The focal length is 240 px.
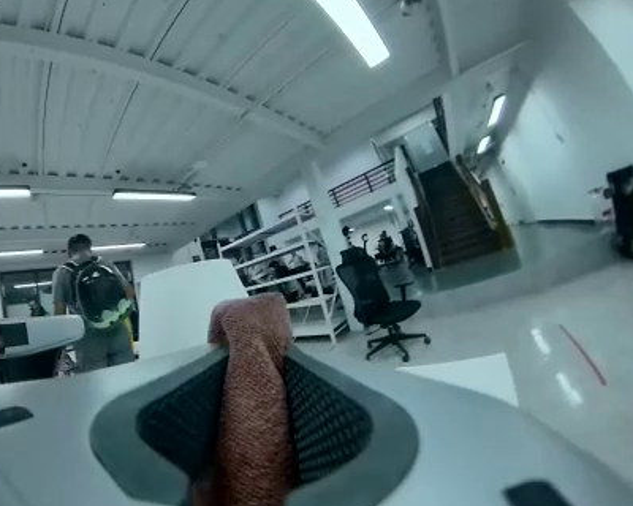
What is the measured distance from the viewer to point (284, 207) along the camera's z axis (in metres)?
5.62

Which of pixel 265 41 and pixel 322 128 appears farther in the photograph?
pixel 322 128

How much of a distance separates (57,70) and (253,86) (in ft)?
5.75

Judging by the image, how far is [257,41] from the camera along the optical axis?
1468 millimetres

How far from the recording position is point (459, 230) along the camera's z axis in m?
4.75

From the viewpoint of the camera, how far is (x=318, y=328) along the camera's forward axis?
135.23 inches

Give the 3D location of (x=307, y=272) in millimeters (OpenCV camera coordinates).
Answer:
(-111, 265, 3213)

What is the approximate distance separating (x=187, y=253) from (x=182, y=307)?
5.14 metres

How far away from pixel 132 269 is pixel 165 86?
4.26 meters

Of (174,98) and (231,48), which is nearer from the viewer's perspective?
(231,48)

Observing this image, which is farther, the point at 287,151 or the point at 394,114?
the point at 287,151

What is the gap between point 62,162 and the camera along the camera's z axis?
161.1 centimetres

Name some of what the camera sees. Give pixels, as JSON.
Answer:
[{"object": "cloth", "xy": [250, 438]}]

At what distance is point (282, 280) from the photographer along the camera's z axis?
345.7 cm

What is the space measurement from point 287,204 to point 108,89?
448.7 cm

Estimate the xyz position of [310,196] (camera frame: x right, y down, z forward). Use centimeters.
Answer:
(-6.8, -84.9, 358.5)

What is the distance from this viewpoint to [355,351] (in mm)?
2660

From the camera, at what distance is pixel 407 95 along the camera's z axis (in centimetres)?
272.3
